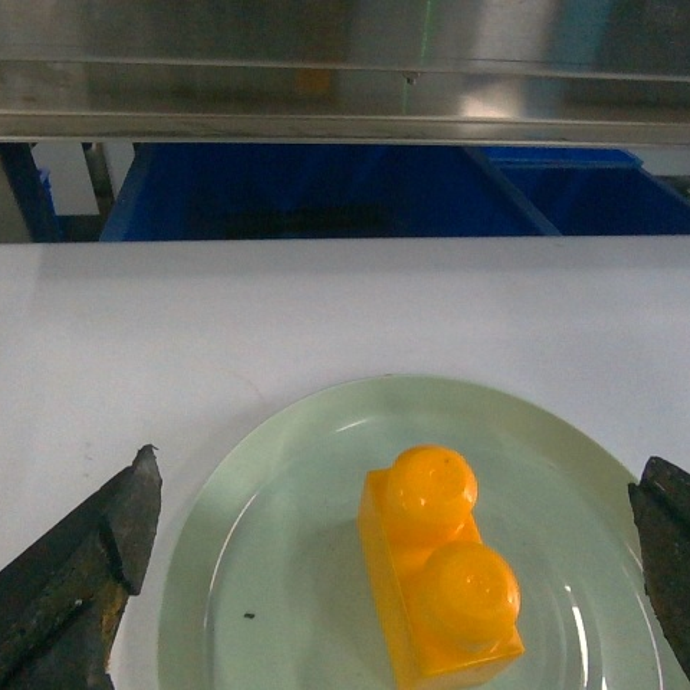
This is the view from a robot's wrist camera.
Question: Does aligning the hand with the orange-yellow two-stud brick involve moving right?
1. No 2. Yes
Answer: 2

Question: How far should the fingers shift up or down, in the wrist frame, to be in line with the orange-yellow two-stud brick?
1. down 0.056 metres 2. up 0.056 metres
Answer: 1

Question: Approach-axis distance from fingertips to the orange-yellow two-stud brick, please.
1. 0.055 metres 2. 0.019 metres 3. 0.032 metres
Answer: 3

